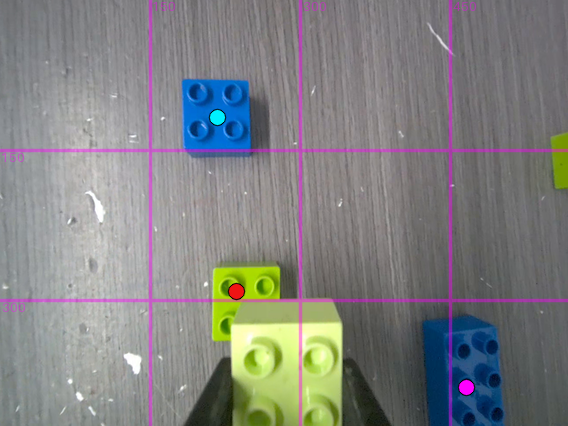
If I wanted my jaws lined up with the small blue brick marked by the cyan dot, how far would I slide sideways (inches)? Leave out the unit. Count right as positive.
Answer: -1.5
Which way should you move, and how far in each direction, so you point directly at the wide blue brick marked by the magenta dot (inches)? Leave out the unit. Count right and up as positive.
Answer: 3.4, -2.3
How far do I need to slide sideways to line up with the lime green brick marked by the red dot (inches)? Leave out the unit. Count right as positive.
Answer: -1.2
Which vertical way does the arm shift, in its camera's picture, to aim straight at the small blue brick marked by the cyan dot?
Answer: up
